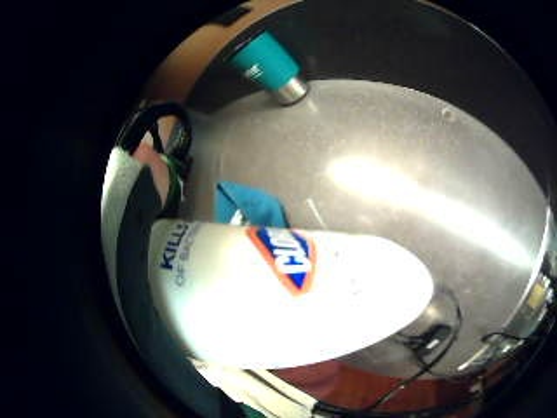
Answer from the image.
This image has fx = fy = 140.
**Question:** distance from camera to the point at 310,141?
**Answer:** Its depth is about 241 mm.

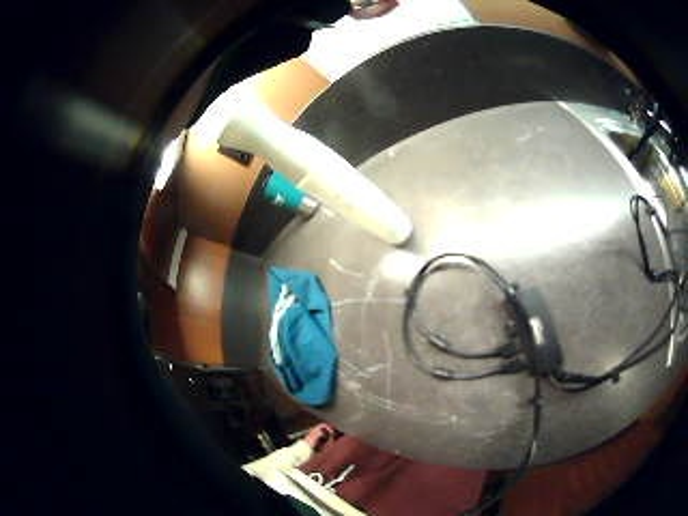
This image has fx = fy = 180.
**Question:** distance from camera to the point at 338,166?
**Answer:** Its depth is about 152 mm.

